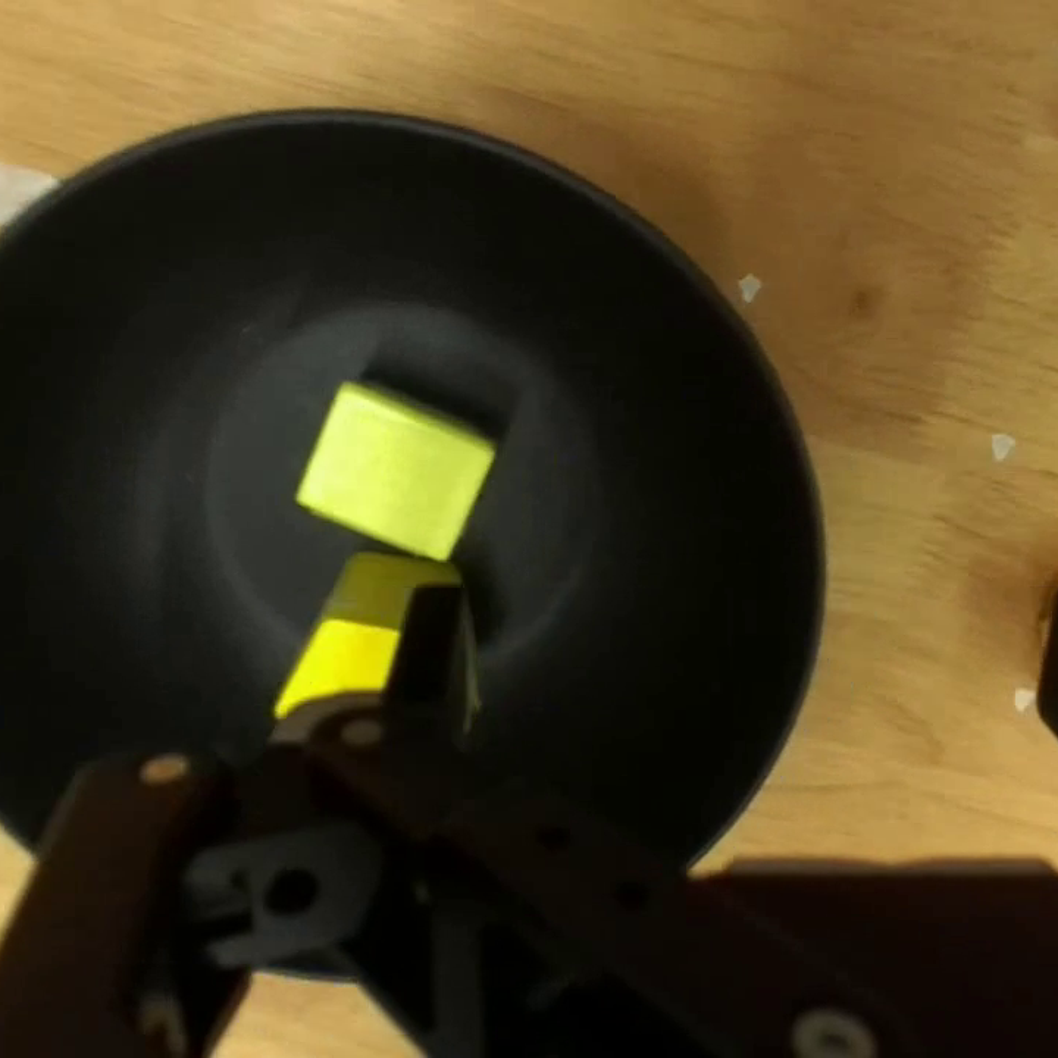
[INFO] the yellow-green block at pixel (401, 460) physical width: 34 mm
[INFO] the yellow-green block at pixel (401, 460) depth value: 219 mm
